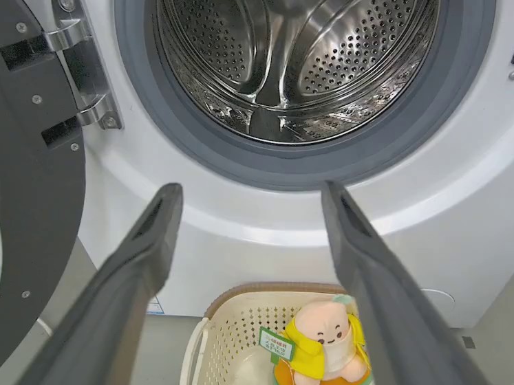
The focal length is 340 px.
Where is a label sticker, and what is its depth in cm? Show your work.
Position in the image: (276, 344)
Edges: (260, 336), (293, 353)
Span in the image = sqrt((293 - 260)^2 + (353 - 336)^2) = 37 px
Physical span: about 4.9 cm
Distance from the camera = focal length * physical span / span in the image = 340 * 4.9 / 37 = 45.0 cm
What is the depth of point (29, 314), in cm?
34.6
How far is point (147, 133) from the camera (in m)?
0.387
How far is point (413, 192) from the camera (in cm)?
40.1
